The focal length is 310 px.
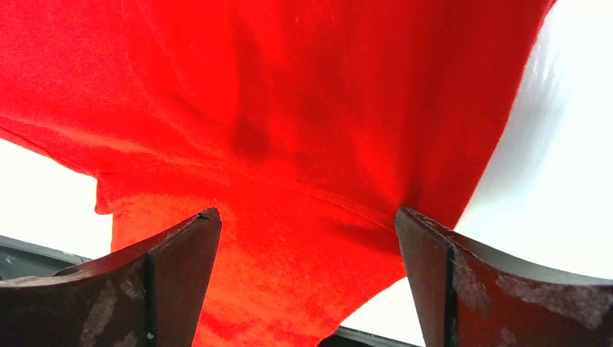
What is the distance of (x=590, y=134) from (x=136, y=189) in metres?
0.236

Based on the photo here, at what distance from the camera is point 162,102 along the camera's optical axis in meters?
0.165

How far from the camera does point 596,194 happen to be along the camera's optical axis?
0.419 feet

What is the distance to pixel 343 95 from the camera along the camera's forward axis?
13.7 cm

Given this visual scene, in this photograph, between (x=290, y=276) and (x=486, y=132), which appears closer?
(x=486, y=132)

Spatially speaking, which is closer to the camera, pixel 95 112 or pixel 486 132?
pixel 486 132

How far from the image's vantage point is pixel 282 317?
209mm

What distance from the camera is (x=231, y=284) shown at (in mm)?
210

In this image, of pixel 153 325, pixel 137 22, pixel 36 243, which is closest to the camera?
pixel 153 325

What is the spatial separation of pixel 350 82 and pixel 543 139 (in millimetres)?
82

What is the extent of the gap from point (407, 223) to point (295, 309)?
107 millimetres

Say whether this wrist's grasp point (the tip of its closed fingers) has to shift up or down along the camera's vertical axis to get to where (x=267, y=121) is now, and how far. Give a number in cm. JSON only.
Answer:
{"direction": "up", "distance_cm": 4.6}

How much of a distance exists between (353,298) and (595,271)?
0.380 feet

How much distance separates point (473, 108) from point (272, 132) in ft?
0.296

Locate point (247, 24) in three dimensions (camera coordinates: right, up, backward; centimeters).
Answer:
(-2.7, 6.7, -13.6)

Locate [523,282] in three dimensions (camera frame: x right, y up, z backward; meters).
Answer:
(0.043, -0.021, -0.062)

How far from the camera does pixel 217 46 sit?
0.144 metres

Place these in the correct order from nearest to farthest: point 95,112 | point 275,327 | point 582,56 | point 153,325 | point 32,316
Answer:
point 32,316 < point 153,325 < point 582,56 < point 95,112 < point 275,327

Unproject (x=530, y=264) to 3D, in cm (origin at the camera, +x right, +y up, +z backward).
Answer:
(5.7, -2.3, -7.9)

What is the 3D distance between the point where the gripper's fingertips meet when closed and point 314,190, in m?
0.018

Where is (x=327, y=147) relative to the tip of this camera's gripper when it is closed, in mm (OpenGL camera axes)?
(9, 33, 0)

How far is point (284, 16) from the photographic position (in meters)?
0.130

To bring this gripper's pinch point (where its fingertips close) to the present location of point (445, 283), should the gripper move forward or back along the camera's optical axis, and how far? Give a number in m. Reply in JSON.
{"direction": "back", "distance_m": 0.053}

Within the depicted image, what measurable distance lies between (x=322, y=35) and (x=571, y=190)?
0.124m

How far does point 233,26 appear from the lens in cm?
13.8

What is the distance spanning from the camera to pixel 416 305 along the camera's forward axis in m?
0.123

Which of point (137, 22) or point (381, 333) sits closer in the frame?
point (137, 22)
